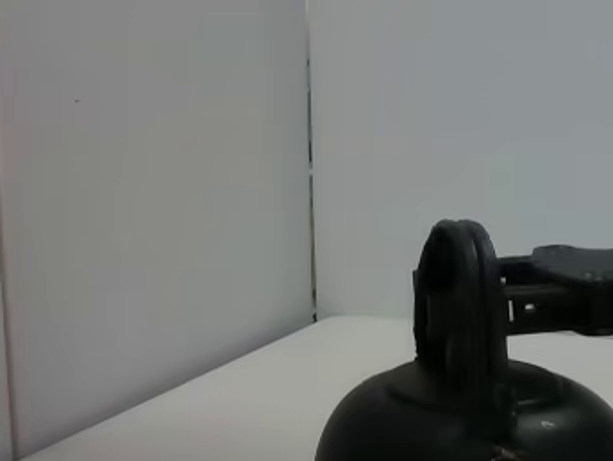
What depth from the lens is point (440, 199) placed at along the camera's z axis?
932mm

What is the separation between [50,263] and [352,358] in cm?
28.1

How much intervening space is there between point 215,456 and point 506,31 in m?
0.434

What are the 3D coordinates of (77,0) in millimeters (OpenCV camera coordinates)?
(-142, -144, 672)

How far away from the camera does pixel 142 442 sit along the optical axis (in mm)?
665

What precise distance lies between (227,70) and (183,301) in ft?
0.600

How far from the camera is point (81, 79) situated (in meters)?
0.679

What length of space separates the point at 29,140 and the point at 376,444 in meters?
0.306

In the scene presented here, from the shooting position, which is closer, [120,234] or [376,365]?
[120,234]

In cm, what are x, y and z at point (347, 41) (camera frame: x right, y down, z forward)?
(3.4, -16.1, 94.0)

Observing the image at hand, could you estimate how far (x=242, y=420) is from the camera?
70.1 cm

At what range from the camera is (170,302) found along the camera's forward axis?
779mm

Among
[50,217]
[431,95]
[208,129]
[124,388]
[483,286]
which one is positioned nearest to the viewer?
[483,286]

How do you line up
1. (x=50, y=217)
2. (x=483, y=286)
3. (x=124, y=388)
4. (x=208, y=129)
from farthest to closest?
(x=208, y=129) > (x=124, y=388) > (x=50, y=217) > (x=483, y=286)

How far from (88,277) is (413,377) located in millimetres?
288

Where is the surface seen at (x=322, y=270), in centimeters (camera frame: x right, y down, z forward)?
(1.4, 3.6, 98.6)

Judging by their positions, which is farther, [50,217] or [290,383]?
[290,383]

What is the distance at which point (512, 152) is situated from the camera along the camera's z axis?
0.901m

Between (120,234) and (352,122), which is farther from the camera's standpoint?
(352,122)

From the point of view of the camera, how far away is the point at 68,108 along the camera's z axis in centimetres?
66.9

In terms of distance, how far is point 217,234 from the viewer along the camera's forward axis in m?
0.833

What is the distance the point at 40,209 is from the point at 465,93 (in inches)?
15.73

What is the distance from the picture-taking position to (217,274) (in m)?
0.836
